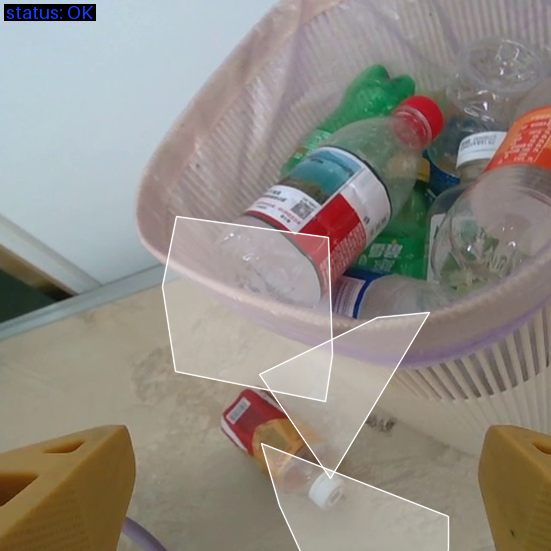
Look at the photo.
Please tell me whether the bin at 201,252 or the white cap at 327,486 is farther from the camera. The white cap is the more distant one.
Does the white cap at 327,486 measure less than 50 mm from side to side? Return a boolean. True
